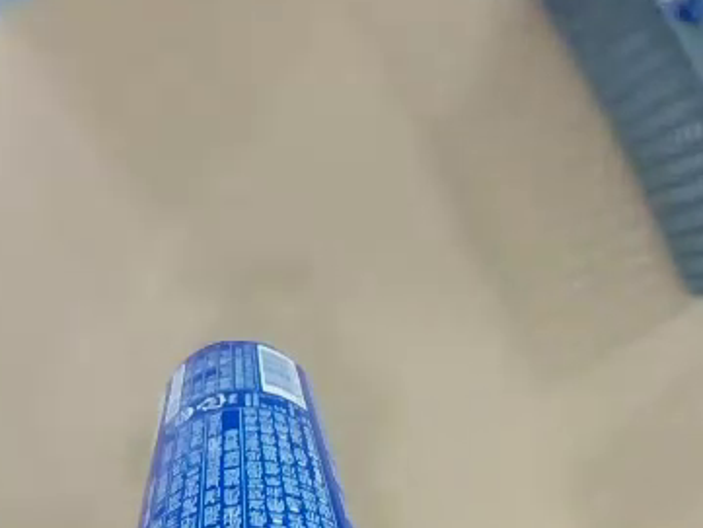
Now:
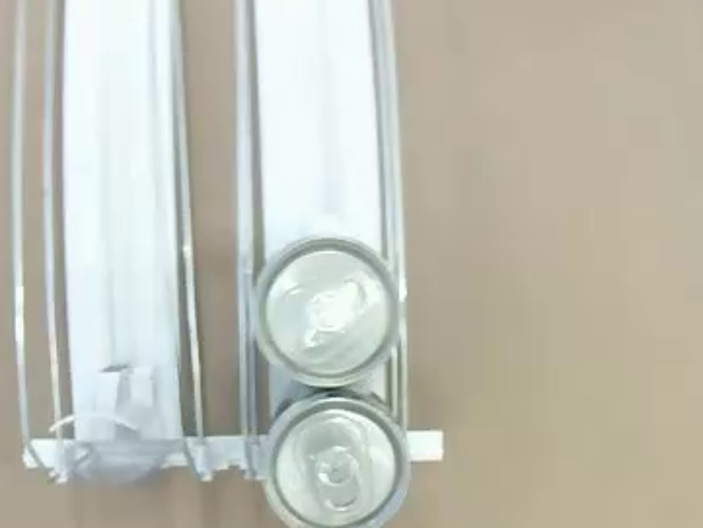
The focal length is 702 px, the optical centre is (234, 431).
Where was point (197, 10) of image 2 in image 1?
out of view
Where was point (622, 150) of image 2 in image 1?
[159, 355]
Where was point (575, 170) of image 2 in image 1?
[120, 396]
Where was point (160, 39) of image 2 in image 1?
out of view
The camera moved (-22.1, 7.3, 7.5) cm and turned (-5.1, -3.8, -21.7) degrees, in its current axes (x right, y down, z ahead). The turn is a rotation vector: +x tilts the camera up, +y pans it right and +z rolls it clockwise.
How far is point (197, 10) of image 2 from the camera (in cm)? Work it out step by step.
Same point in image 1: out of view, so can't triangulate
Depth ≈ 36.3 cm
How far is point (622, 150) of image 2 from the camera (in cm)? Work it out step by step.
Same point in image 1: (159, 355)
Lens distortion: too large to triangulate
Depth ≈ 35.1 cm
